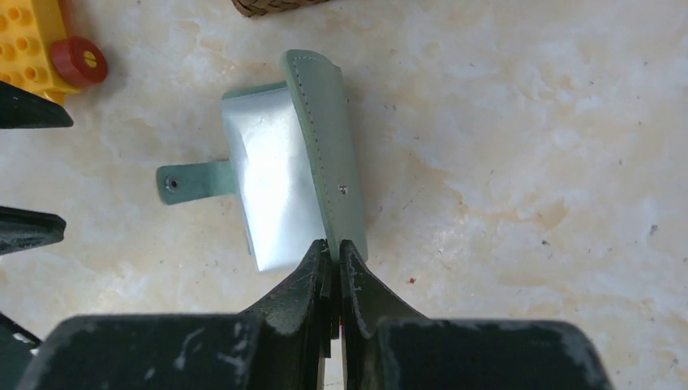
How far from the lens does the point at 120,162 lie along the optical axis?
0.753 feet

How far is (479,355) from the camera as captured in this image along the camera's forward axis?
3.2cm

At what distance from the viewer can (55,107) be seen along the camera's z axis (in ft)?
0.46

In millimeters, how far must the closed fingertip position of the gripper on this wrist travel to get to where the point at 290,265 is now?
48

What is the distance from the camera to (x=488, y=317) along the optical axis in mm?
218

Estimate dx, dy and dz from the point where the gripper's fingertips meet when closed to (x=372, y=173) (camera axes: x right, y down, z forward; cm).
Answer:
(2.1, -3.5, 6.4)

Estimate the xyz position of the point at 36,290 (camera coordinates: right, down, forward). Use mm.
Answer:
(-222, 67, 250)

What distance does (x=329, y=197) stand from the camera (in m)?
0.12

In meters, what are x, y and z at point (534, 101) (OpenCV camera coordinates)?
(0.108, -0.055, 0.198)

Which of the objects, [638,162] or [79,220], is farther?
[79,220]

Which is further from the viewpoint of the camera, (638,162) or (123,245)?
(123,245)

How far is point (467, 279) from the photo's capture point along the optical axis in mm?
217

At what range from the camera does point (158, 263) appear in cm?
23.7

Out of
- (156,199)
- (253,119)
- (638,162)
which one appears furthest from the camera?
(156,199)

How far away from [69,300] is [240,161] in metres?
0.18

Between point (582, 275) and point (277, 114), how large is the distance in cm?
20.1

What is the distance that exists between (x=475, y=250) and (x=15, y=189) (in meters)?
0.31

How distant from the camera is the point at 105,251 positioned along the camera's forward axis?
240 millimetres

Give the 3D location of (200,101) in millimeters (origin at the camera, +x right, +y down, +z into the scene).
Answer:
(-90, -60, 218)

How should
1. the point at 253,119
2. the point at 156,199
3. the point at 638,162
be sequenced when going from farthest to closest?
the point at 156,199, the point at 638,162, the point at 253,119

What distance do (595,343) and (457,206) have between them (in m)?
0.12

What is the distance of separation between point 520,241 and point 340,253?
0.14m

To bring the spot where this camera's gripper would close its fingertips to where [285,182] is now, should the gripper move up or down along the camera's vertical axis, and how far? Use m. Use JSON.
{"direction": "up", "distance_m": 0.028}

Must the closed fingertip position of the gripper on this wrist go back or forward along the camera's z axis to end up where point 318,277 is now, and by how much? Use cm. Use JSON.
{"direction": "back", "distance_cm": 5.0}

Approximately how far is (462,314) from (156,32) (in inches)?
10.20

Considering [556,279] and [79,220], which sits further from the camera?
[79,220]

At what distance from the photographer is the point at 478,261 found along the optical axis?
21.4 centimetres
